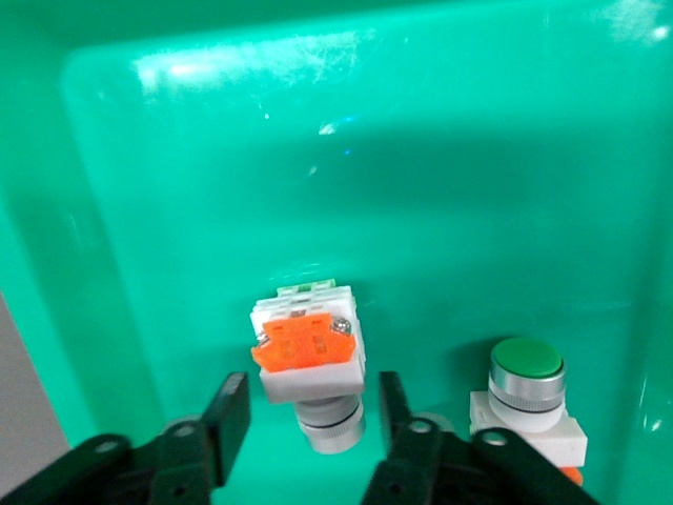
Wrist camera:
**Question:** Horizontal alignment with the green tray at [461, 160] requires moving which way, left or right?
**Answer:** Horizontally, the green tray is offset from the gripper to the right.

**Question:** Looking at the image, how far left or right of the fingertips is the green button?
**Answer:** The lateral offset of the green button from the gripper fingertips is 84 millimetres to the right.

**Question:** In the image, to point at the green tray, up or down for the end effector?
**Answer:** For the jaws to point directly at the green tray, the camera frame direction is up.

**Question:** Looking at this photo, what's the depth of the green button?
**Answer:** From the lens, the green button is about 155 millimetres away.

